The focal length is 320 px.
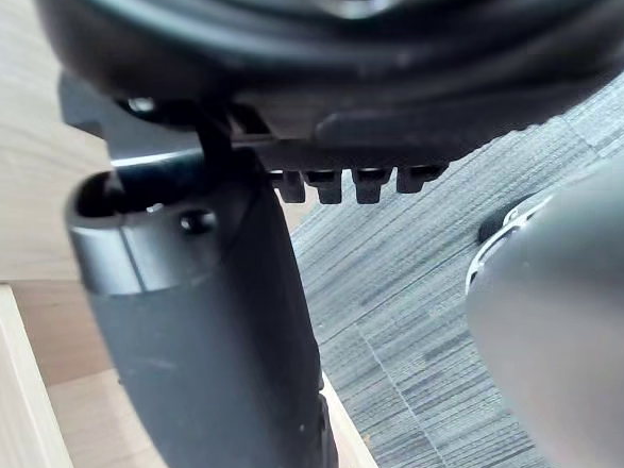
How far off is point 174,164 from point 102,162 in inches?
11.56

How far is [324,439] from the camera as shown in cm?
8.7

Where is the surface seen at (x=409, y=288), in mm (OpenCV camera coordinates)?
(176, 98, 560)

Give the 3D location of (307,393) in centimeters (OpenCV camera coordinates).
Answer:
(-0.1, 3.8, 7.4)

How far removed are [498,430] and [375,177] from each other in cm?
57.8

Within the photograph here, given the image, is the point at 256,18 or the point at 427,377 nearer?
the point at 256,18

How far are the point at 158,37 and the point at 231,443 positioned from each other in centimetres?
6.7

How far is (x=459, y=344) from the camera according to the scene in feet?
1.691

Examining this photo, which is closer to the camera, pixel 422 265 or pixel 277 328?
pixel 277 328

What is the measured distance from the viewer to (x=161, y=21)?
38 mm

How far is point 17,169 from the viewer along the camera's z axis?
0.817 feet

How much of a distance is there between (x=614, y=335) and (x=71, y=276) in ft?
1.473

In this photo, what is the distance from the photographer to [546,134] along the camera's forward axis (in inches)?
18.97

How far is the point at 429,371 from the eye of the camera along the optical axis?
21.06 inches

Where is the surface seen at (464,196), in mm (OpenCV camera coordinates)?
(258, -64, 530)

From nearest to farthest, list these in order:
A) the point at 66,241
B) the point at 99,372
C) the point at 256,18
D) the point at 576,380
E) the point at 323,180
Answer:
1. the point at 256,18
2. the point at 323,180
3. the point at 576,380
4. the point at 66,241
5. the point at 99,372

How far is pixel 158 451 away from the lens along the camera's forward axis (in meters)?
0.064

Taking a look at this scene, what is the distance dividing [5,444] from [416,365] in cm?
52.4

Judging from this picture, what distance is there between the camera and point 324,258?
0.642 m

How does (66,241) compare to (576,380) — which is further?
(66,241)

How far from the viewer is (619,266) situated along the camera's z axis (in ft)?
0.461

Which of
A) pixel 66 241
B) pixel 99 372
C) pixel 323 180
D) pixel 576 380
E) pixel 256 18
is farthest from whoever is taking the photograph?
pixel 99 372

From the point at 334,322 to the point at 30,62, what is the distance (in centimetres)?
54.6
